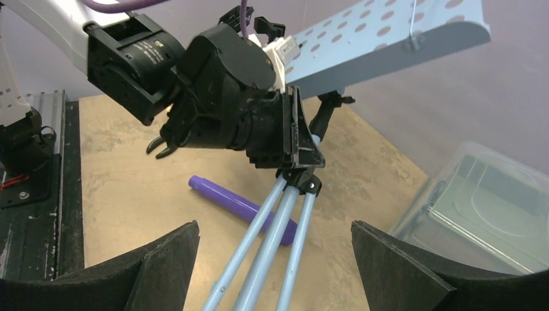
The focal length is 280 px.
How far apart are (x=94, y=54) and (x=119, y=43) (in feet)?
0.08

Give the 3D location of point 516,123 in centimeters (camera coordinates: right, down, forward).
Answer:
(41.1, -6.1, 48.1)

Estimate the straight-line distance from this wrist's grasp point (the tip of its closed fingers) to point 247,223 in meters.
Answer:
0.38

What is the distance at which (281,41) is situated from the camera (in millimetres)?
335

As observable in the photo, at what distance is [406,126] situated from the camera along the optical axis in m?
0.69

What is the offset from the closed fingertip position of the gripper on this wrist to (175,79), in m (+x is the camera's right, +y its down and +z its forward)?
(-0.088, -0.104, 0.095)

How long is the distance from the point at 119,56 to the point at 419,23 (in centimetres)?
28.8

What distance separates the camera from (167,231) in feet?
1.61

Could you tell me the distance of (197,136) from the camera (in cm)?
26.3

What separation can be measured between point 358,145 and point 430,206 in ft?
1.33

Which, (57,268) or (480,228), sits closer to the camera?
(480,228)

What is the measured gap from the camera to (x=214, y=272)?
0.45 metres

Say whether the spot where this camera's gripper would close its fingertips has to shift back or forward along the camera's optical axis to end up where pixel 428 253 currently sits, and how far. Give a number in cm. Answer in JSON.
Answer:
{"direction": "back", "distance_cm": 5.4}

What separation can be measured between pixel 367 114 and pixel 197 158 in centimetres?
47.9

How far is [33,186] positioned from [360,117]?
76.9 cm

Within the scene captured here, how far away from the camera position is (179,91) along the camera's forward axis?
0.25 metres

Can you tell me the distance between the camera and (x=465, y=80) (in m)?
0.54

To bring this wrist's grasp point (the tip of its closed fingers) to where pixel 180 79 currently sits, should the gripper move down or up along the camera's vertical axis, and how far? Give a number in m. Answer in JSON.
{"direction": "up", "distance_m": 0.103}

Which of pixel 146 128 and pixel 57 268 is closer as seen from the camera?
pixel 57 268

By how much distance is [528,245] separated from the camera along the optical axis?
0.28 m

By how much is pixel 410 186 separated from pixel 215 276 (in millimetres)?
452

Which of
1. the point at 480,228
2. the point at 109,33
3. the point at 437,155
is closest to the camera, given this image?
the point at 109,33

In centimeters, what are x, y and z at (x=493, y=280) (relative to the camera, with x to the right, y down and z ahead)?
(3.9, 2.2, 5.1)

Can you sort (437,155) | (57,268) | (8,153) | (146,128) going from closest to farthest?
(57,268) < (8,153) < (437,155) < (146,128)

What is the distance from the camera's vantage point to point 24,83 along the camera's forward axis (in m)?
0.71

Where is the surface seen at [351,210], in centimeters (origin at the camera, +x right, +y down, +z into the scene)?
(14.5, 10.3, 56.4)

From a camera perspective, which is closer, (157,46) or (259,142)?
(157,46)
